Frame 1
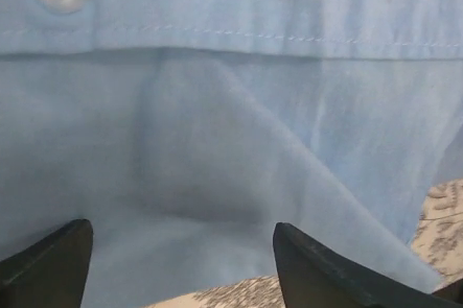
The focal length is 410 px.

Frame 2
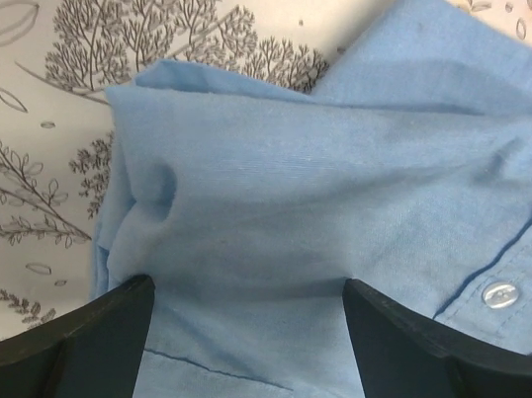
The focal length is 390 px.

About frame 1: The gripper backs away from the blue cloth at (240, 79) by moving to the left.
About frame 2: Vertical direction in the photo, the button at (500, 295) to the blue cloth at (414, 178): up.
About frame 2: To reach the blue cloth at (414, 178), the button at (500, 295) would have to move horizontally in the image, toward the left.
